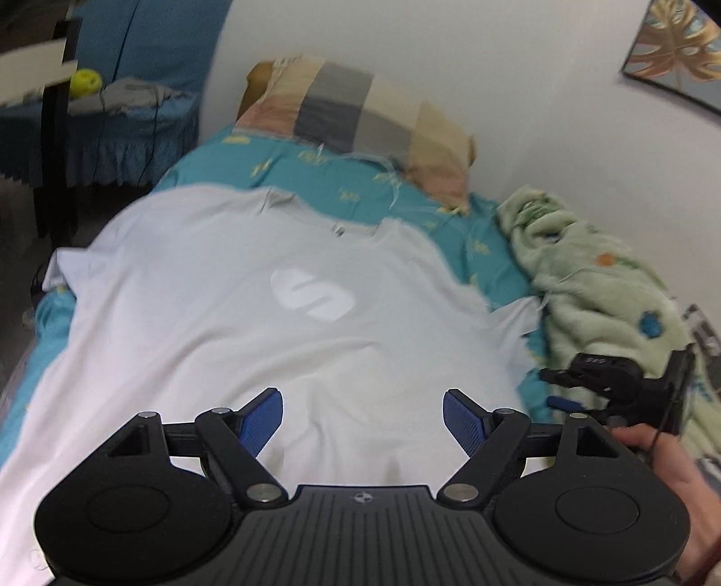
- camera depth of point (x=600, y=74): 0.79 m.
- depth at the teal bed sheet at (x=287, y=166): 0.65 m.
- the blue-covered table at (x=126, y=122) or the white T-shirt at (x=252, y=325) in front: The white T-shirt.
